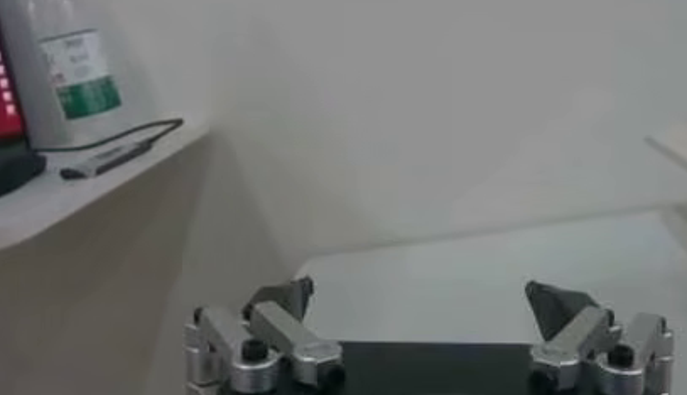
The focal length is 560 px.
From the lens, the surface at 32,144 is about 31.8 in away.
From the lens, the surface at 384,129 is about 27.1 in away.
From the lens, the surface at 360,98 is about 26.8 in away.
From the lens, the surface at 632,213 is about 25.2 in away.
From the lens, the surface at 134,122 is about 29.7 in away.
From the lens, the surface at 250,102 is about 28.3 in away.
